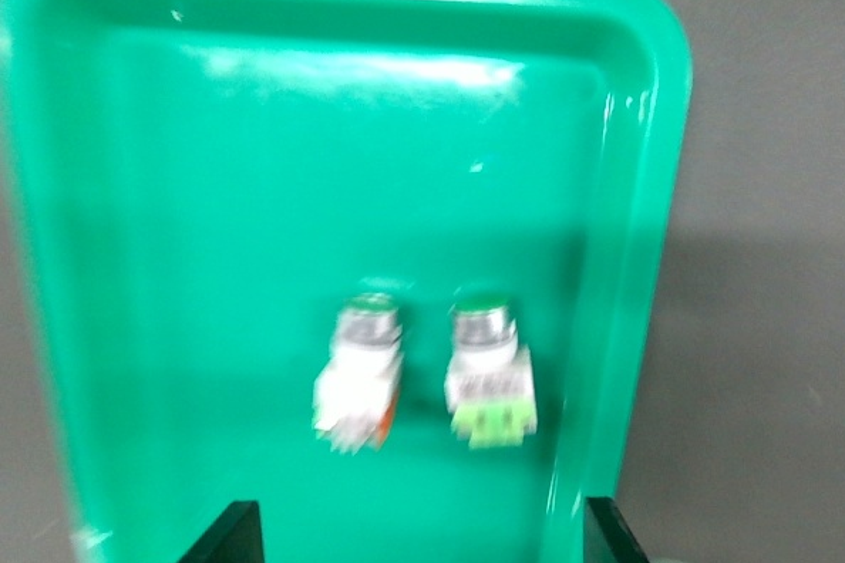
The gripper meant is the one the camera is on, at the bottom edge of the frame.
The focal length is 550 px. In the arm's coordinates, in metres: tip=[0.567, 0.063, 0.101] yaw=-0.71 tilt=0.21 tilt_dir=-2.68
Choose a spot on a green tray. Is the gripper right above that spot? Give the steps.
Green tray: at (245, 154)
Spot straight below the gripper: (452, 411)
Gap right in the image ≈ -0.092 m
Gap up in the image ≈ 0.113 m
Image right, in the arm's axes = (cos(yaw), sin(yaw)) = (cos(-0.71), sin(-0.71)) = (0.758, -0.652)
Image up, in the arm's axes = (-sin(yaw), cos(yaw)) = (0.652, 0.758)
Move = gap right · image right + gap up · image up = -0.092 · (0.758, -0.652) + 0.113 · (0.652, 0.758) = (0.004, 0.146) m
Goal = tip + move = (0.567, 0.063) + (0.004, 0.146) = (0.571, 0.209) m
Distance to move = √(0.004² + 0.146²) = 0.146 m
Lined up (within 0.02 m)? 0.146 ≥ 0.02, so no
